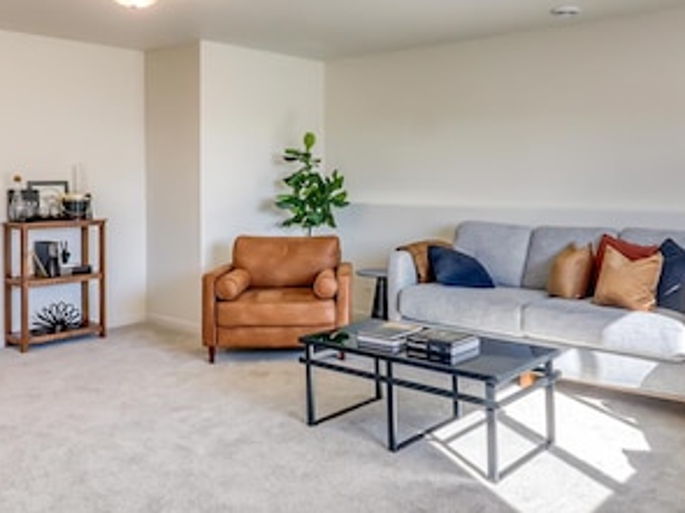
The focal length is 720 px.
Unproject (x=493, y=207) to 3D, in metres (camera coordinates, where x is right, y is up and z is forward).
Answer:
(1.22, 0.39, 5.64)

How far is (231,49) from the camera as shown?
6001mm

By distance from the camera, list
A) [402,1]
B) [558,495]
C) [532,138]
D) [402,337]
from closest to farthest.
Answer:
[558,495] < [402,337] < [402,1] < [532,138]

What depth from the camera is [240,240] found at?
550 cm

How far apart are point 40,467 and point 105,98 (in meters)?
3.62

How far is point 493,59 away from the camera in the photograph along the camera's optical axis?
557cm

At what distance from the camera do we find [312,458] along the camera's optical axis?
11.1 feet

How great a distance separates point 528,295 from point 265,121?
292 centimetres

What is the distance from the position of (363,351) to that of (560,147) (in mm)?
2632

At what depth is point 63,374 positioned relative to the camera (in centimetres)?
493

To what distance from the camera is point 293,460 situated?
336 cm

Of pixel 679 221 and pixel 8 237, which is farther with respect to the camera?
pixel 8 237

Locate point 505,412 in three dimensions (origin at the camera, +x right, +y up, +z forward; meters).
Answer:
(0.88, -0.83, 3.88)

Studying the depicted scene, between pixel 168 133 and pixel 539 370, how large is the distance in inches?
158

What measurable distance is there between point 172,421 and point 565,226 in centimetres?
292

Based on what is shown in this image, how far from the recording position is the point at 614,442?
3.43 metres

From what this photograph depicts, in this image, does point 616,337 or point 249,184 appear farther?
point 249,184

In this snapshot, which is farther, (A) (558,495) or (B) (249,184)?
(B) (249,184)

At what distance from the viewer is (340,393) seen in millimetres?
4312

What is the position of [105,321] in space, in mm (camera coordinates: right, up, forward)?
(-1876, -500, 6116)

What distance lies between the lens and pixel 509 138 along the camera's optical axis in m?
5.55

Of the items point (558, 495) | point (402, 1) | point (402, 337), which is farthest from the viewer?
point (402, 1)

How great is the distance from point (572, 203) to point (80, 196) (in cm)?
384
